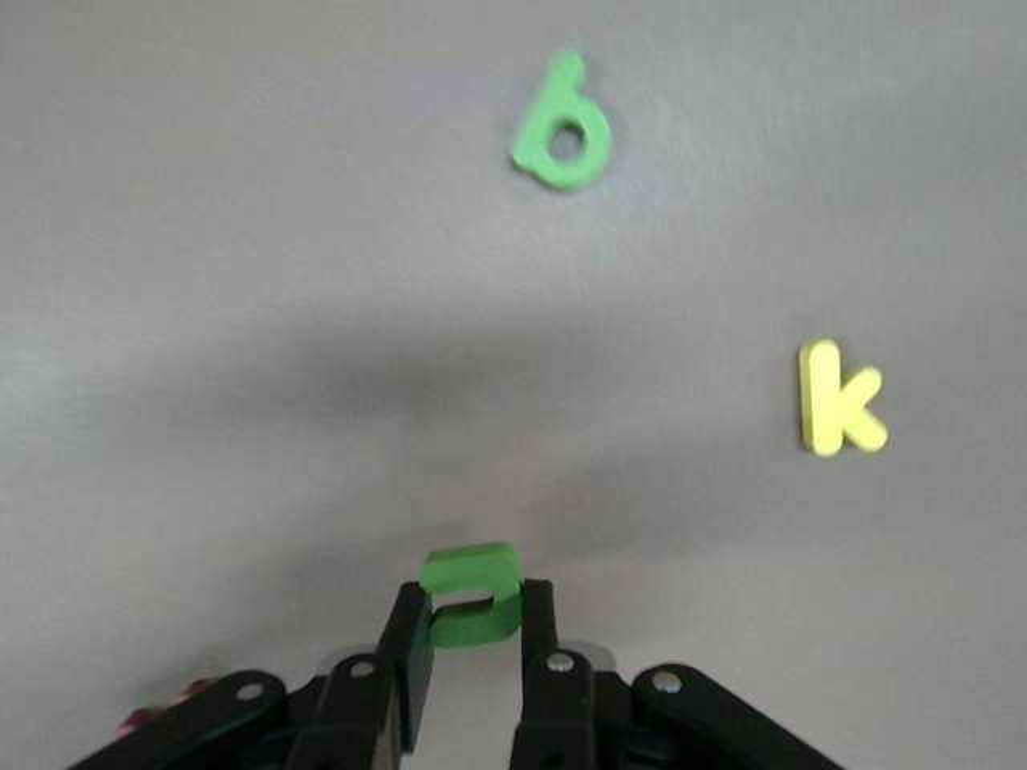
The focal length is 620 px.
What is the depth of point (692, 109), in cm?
17.3
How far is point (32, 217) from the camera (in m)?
0.178
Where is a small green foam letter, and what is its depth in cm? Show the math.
Position in the image: (562, 108)
Endpoints: (533, 103), (610, 142)
Apparent size = √((610 − 533)² + (142 − 103)²) = 86 px
Actual size ≈ 2.3 cm
Depth = focal length × actual size / apparent size = 620 × 2.3 / 86 = 16.6 cm
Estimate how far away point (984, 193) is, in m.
0.177
